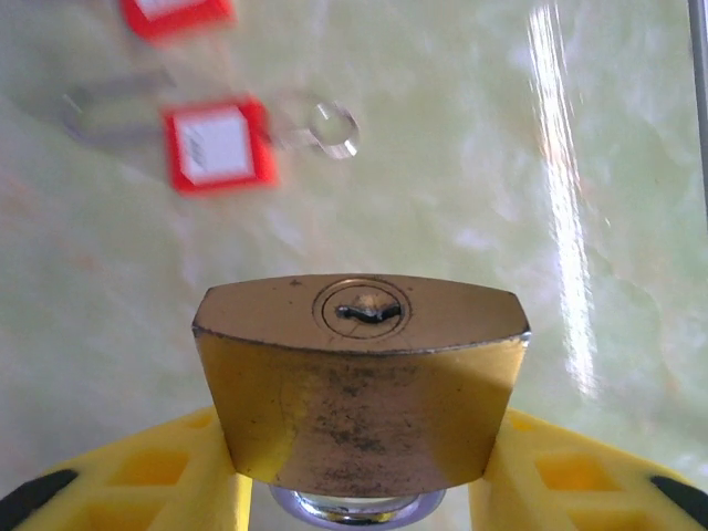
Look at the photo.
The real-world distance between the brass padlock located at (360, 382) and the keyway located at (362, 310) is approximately 1.0 centimetres.
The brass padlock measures 4.6 centimetres across.
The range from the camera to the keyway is 6.3 centimetres.
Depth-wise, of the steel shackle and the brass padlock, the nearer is the brass padlock.
